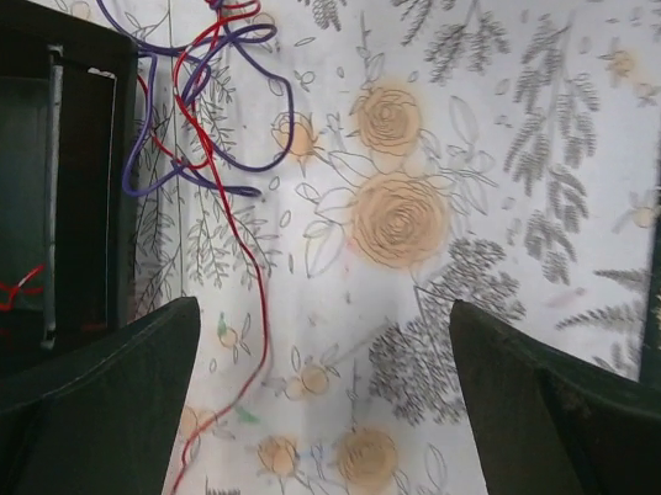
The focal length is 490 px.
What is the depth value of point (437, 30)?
19.7cm
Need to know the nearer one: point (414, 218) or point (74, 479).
point (74, 479)
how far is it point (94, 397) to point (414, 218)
14.8cm
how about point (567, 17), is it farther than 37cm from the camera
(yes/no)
no
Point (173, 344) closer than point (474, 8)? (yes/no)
yes
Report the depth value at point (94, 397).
8.2cm
